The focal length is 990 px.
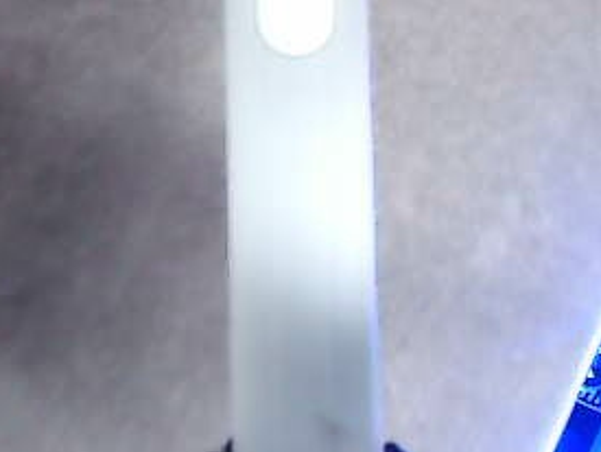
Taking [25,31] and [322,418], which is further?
[25,31]

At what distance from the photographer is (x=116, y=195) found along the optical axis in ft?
0.812

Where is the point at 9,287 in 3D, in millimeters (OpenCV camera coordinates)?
(-72, 15, 246)

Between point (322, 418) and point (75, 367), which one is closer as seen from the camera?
point (322, 418)

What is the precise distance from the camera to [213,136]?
248mm

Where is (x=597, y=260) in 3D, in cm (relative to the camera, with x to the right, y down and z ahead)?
(7.3, 0.9, 24.3)

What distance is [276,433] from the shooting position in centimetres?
11.7

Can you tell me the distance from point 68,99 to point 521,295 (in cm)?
12.2

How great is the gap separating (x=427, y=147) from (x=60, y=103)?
9.2 cm

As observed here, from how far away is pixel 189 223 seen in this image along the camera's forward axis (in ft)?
0.809

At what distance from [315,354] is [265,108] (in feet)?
0.100

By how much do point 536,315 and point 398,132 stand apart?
0.057m

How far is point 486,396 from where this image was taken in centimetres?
24.1

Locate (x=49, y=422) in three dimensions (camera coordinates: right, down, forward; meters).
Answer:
(-0.062, 0.049, 0.243)

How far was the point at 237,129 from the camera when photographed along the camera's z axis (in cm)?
12.1

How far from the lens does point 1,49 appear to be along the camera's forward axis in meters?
0.251

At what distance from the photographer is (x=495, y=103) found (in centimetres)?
24.7

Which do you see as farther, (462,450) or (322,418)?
(462,450)

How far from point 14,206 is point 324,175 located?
0.148m

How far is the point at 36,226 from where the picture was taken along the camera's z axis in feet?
0.811

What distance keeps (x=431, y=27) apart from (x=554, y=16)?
3.0cm
